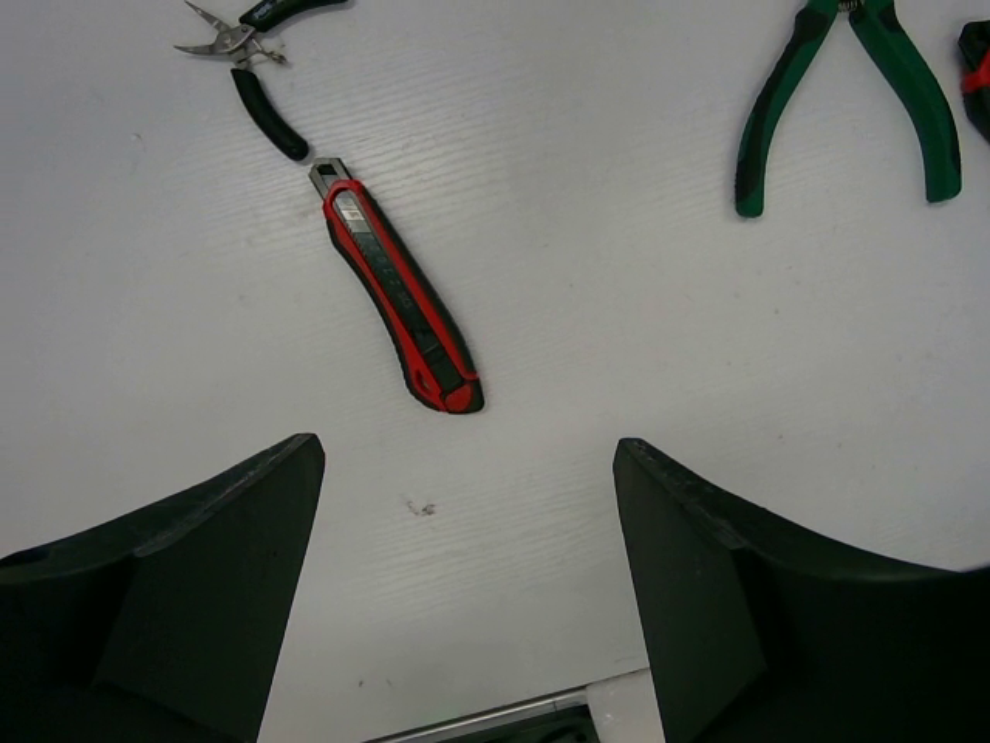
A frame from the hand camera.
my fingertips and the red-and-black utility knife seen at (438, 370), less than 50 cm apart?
yes

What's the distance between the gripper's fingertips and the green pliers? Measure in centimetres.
Around 33.0 cm, I'd say.

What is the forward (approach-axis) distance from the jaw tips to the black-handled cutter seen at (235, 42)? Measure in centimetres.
26.3 cm forward.

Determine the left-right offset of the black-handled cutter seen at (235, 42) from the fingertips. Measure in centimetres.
Maybe 13.2 cm to the left.

